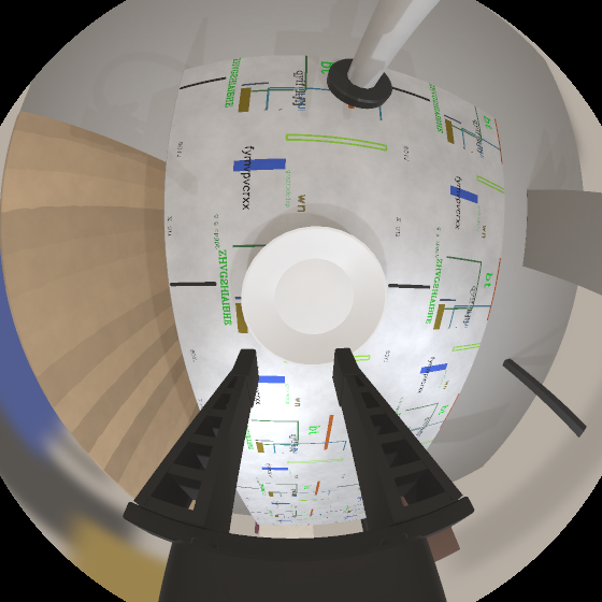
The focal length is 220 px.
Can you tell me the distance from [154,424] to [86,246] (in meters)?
0.598

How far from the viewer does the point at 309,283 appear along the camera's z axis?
0.897ft

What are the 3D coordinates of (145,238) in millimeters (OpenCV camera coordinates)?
(-504, -204, 557)

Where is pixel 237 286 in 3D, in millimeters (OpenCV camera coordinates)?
(-84, -19, 275)

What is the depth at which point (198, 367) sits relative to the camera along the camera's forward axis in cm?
31.3

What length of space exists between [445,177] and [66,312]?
73.5 cm

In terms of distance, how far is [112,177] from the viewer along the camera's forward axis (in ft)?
1.135

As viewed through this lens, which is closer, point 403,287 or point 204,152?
point 204,152

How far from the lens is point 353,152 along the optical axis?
0.224 metres

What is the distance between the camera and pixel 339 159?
22.8 centimetres

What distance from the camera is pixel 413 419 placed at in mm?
383

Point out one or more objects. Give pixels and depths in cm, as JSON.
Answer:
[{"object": "plate", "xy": [313, 296], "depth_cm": 27.9}]

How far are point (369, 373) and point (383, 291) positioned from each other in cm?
14.8

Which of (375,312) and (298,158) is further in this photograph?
(375,312)

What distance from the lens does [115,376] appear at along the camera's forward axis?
0.407 m

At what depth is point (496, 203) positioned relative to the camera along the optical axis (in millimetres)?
242

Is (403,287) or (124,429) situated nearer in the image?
(403,287)

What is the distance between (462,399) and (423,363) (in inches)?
85.54
